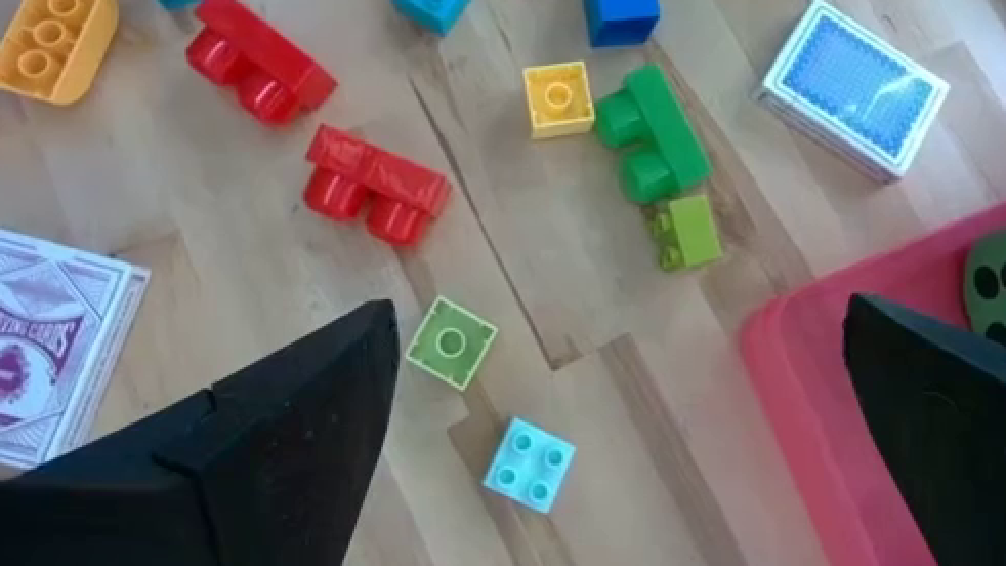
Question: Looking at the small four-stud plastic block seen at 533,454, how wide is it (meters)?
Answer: Just about 0.031 m.

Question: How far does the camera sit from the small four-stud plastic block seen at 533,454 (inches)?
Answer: It's roughly 11.9 in from the lens.

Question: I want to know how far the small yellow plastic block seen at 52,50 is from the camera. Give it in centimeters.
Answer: I'd say 31.0 cm.

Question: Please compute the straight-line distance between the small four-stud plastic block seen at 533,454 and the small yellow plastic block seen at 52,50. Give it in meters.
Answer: Close to 0.293 m.

